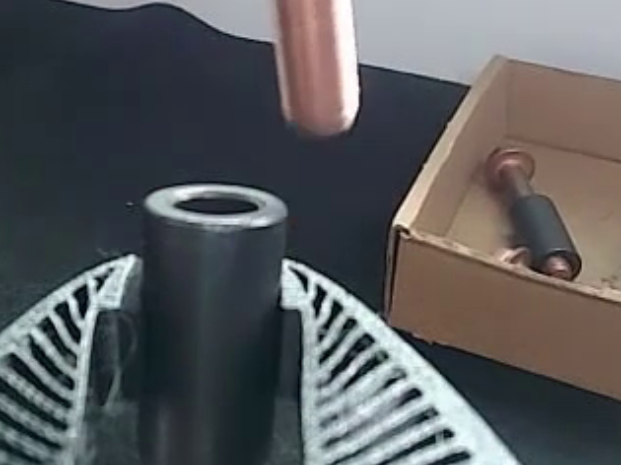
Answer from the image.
Camera-to-dark sleeve @ (211, 353) range?
a) 0.120 m
b) 0.199 m
a

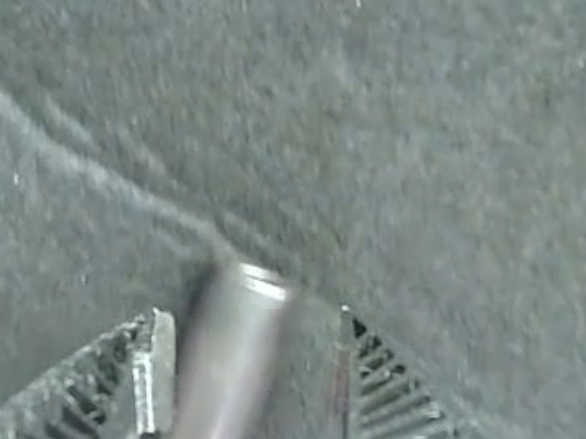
Camera-to-point at (15, 242) range?
a) 0.482 m
b) 0.147 m
c) 0.266 m
b

